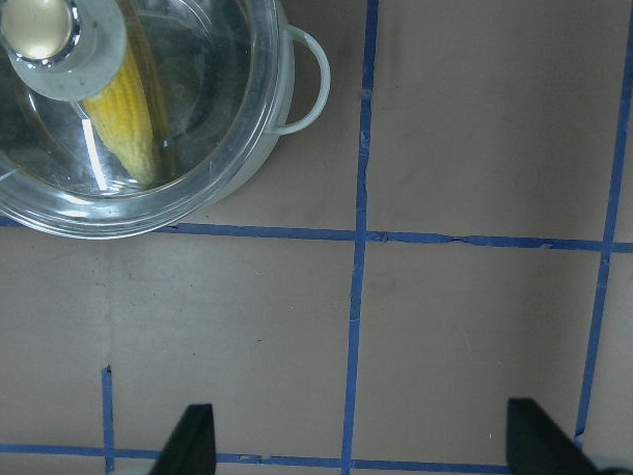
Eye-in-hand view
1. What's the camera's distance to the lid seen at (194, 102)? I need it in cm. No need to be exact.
41 centimeters
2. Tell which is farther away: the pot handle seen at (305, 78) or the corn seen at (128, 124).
the pot handle
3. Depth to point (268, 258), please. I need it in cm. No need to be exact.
47 centimeters
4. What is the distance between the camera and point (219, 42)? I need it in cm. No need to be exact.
40 centimeters
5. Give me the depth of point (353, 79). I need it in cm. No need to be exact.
44 centimeters
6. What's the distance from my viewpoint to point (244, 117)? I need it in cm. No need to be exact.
32 centimeters
